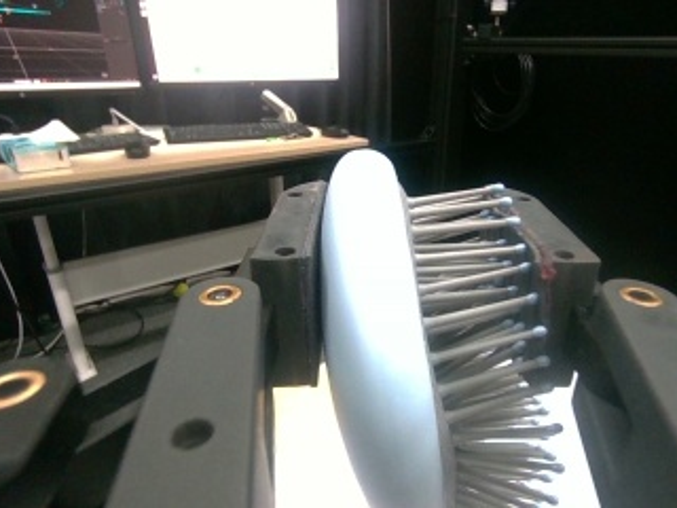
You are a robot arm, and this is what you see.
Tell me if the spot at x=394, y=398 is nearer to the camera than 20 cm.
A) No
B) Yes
B)
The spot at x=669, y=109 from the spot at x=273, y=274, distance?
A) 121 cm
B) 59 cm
A)
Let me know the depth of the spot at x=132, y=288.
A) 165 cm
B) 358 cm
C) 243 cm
A)
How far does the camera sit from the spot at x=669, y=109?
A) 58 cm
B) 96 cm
B)
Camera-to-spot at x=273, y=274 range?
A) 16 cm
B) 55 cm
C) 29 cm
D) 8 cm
D)
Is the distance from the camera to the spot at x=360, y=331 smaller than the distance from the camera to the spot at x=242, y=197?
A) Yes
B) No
A)
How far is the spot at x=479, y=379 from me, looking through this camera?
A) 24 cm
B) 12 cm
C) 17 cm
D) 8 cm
D)
